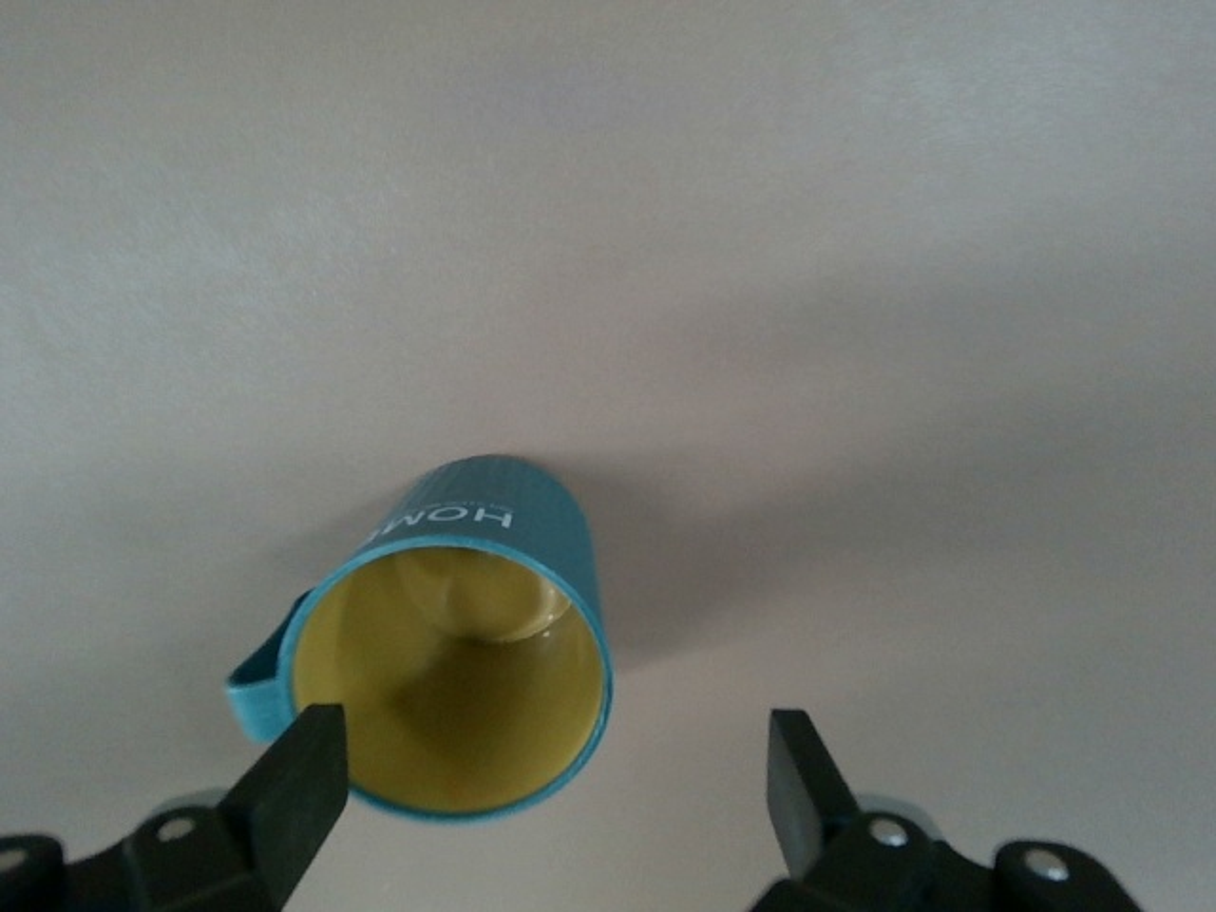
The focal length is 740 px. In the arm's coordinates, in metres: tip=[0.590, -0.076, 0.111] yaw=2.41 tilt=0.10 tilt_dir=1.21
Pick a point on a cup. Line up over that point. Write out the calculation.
Cup: at (453, 635)
Spot straight below the gripper: (569, 554)
Offset right in the image ≈ -0.045 m
Offset up in the image ≈ -0.029 m
Image right, in the arm's axes = (cos(yaw), sin(yaw)) = (cos(2.41), sin(2.41)) = (-0.744, 0.668)
Image up, in the arm's axes = (-sin(yaw), cos(yaw)) = (-0.668, -0.744)
Move = offset right × image right + offset up × image up = -0.045 × (-0.744, 0.668) + (-0.029) × (-0.668, -0.744) = (0.053, -0.008) m
Goal = tip + move = (0.590, -0.076) + (0.053, -0.008) = (0.643, -0.084) m
Distance to move = √(0.053² + (-0.008)²) = 0.054 m
Lined up to begin with (within 0.02 m)? 0.054 ≥ 0.02, so no
